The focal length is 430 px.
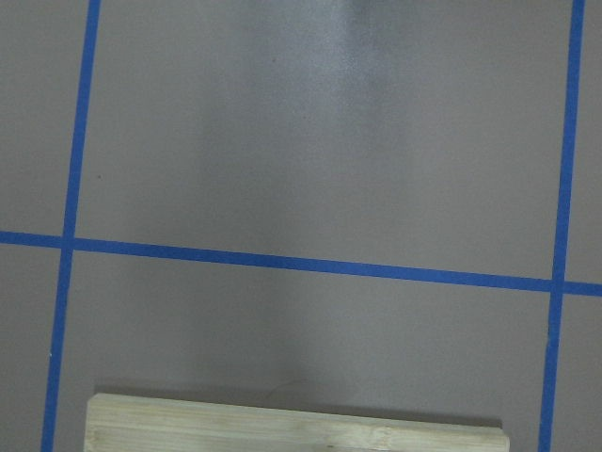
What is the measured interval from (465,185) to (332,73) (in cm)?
14.3

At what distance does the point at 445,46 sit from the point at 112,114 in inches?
11.13

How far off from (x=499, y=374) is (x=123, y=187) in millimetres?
343

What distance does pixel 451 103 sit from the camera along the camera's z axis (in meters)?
0.359

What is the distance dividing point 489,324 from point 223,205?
0.237 meters

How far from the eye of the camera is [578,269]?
35.2 cm

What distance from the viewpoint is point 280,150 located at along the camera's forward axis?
36.0cm

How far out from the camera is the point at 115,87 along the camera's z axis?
364mm

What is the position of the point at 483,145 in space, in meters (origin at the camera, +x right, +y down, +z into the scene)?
(0.148, -0.065, 0.357)

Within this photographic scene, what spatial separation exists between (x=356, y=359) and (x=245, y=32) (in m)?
0.285

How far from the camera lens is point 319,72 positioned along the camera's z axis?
1.186 feet

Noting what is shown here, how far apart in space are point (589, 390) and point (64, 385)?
42.7 cm

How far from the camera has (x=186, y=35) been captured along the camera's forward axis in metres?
0.364

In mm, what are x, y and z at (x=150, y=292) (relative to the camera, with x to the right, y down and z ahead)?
(-124, 56, 358)

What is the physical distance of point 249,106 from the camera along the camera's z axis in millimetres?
361

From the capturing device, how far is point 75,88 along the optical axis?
365mm

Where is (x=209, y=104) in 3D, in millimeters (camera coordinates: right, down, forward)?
(-77, -99, 362)

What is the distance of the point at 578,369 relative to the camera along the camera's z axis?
35.0 cm
